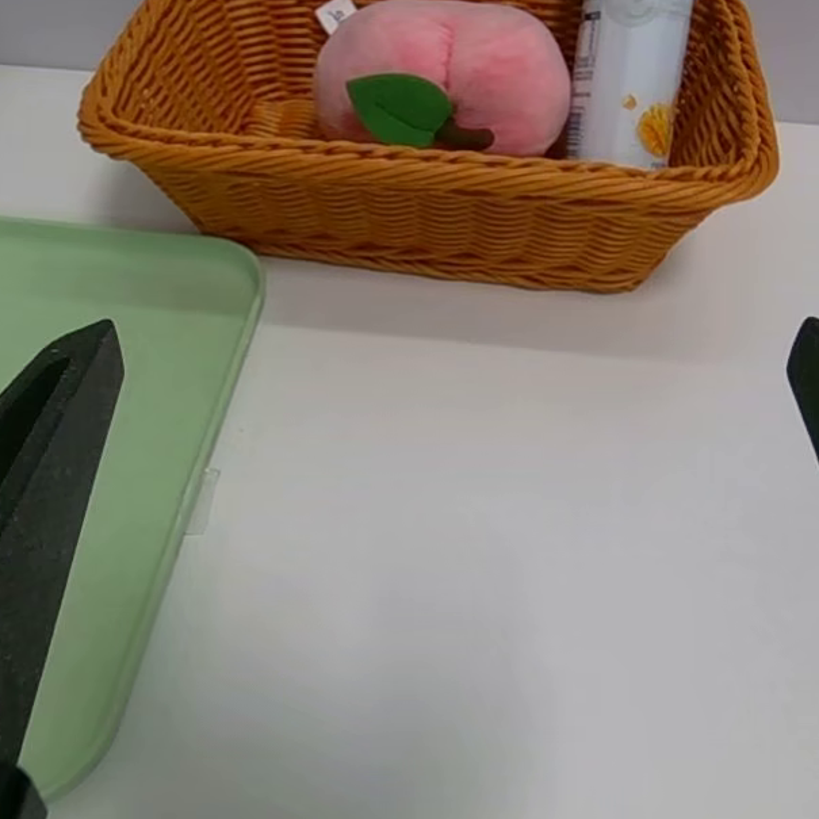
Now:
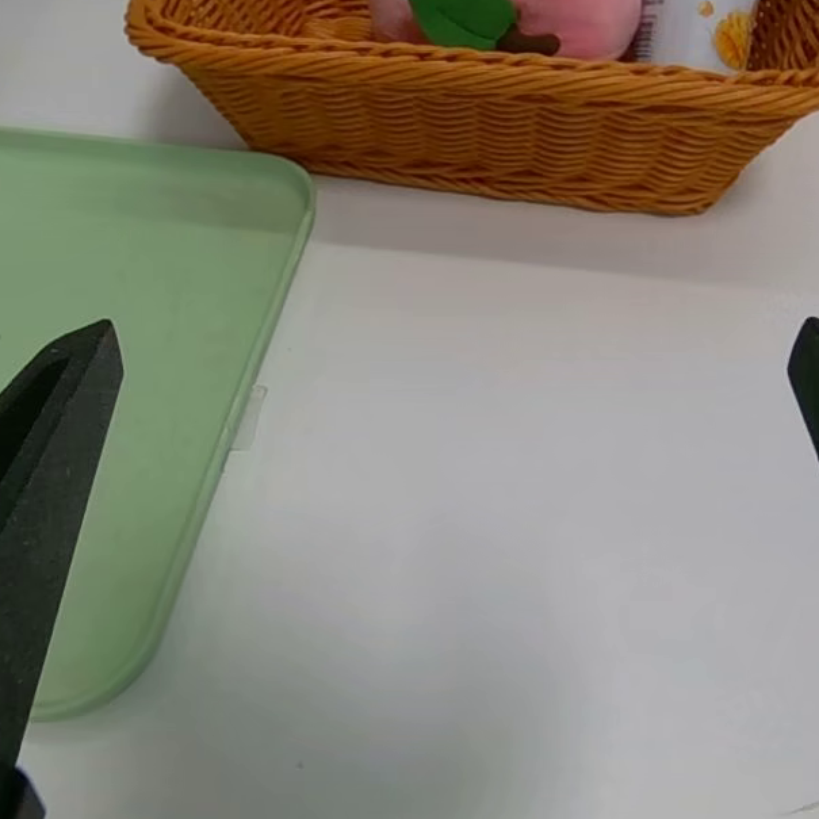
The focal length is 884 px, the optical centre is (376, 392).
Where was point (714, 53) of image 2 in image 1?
[638, 142]
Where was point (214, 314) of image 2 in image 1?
[167, 398]
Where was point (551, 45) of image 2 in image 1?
[485, 138]
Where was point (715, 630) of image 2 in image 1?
[650, 700]
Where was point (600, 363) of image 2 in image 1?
[539, 439]
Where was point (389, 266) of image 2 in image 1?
[336, 346]
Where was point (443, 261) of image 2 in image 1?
[388, 341]
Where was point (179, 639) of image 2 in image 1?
[135, 727]
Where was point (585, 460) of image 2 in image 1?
[526, 536]
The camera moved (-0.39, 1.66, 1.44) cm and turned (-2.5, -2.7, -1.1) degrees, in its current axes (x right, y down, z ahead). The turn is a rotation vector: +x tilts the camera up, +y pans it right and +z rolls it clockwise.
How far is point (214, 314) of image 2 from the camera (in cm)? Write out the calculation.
Match in image 1: (167, 398)
Lens distortion: small
Without the rotation = (167, 398) rotated by (2.5, 2.7, 1.1) degrees = (211, 356)
Parallax in y = 356 − 314 = 42 px
Pixels from centre = 356 − 392 = -36 px
Depth = (focal length × move down − pixels from centre × move ahead) / parallax = (884 × 1.66 − (-36) × 1.44) / 42 = (1467.44 − (-51.84)) / 42 = 1519.28 / 42 = 36.2 cm
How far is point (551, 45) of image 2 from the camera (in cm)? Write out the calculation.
Match in image 1: (485, 138)
Lens distortion: small
Without the rotation = (485, 138) rotated by (2.5, 2.7, 1.1) degrees = (535, 96)
Parallax in y = 96 − 45 = 51 px
Pixels from centre = 96 − 392 = -296 px
Depth = (focal length × move down − pixels from centre × move ahead) / parallax = (884 × 1.66 − (-296) × 1.44) / 51 = (1467.44 − (-426.24)) / 51 = 1893.68 / 51 = 37.1 cm
